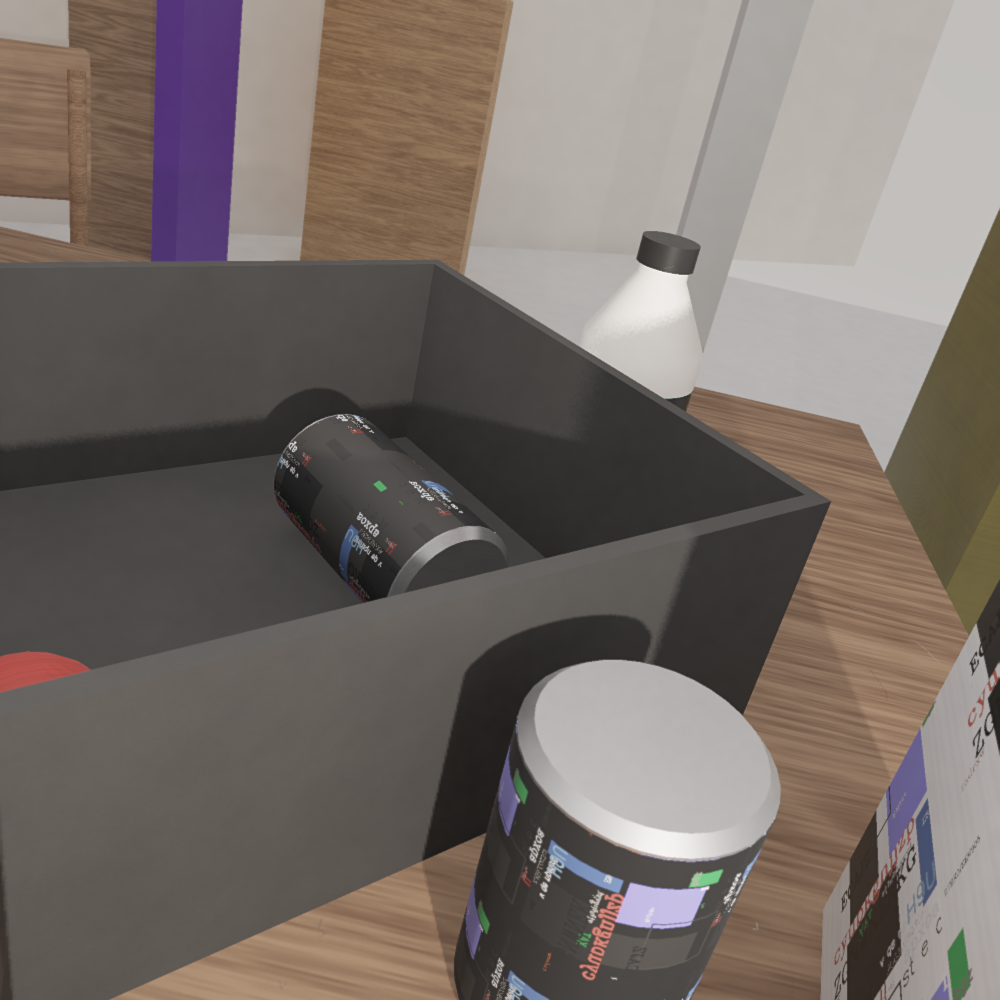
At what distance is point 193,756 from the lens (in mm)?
257

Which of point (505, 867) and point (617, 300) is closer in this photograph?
point (505, 867)

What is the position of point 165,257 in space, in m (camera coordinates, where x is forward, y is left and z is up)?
(2.531, 0.870, 0.631)

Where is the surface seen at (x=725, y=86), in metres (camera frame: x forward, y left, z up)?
(1.629, -0.378, 0.693)

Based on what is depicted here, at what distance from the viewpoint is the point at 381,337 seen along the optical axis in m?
0.589

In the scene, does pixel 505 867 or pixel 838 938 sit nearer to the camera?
pixel 505 867

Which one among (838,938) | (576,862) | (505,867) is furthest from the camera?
(838,938)

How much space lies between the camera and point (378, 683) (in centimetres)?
28.7

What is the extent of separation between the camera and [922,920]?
0.870 ft

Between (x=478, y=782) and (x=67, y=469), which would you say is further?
(x=67, y=469)

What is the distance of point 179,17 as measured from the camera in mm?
2257

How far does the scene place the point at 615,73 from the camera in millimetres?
4144

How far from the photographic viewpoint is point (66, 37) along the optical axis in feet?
10.322

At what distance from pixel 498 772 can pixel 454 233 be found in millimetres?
3273

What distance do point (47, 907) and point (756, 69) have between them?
1677mm

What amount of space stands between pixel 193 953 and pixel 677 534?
0.685 ft

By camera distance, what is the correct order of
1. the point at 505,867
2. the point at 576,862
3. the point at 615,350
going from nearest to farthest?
the point at 576,862
the point at 505,867
the point at 615,350

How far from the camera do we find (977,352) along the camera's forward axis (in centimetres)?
129.6

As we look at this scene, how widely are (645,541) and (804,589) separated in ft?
0.888

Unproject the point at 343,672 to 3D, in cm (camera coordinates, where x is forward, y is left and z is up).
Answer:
(27.5, 4.4, -4.9)

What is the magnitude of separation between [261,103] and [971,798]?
374.2 cm

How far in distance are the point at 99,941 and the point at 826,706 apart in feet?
1.127

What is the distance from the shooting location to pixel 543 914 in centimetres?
25.8
